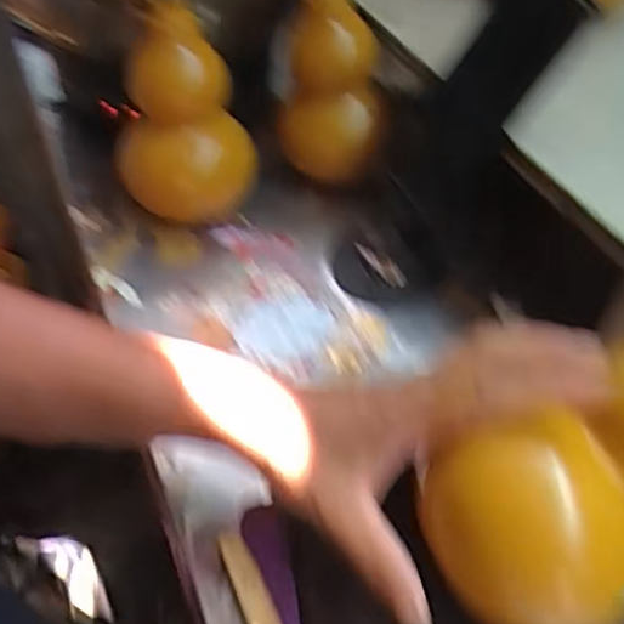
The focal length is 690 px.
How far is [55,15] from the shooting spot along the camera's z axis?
554 millimetres

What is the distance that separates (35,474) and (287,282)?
46.6 centimetres

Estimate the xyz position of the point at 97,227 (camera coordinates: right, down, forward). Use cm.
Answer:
(-16.8, -6.6, 54.6)

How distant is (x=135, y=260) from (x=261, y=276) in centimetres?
9.5

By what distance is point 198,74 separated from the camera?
485 mm

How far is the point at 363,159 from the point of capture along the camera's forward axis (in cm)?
56.0

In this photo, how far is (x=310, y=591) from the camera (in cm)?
32.8

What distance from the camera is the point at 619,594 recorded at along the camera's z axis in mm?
274

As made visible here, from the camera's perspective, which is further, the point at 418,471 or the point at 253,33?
the point at 253,33

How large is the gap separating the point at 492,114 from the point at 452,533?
294 mm

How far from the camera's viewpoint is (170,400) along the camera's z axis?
1.064 ft

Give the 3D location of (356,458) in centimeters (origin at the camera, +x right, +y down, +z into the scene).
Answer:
(1.9, 6.2, 29.4)

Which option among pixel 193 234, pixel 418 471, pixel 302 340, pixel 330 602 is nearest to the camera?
pixel 418 471

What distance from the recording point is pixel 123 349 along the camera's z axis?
0.340 m

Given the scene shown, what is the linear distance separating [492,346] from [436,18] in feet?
1.111

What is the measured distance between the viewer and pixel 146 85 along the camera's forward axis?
503mm

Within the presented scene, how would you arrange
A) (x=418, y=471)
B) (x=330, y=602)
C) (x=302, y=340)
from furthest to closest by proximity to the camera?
(x=302, y=340)
(x=330, y=602)
(x=418, y=471)

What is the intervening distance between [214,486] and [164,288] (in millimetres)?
163

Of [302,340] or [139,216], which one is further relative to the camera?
[139,216]

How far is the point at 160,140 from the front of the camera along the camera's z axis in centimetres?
50.1

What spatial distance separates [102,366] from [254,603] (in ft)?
0.444

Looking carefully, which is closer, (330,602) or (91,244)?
(330,602)

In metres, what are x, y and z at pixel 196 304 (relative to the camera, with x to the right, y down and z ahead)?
(-0.082, -0.006, 0.493)
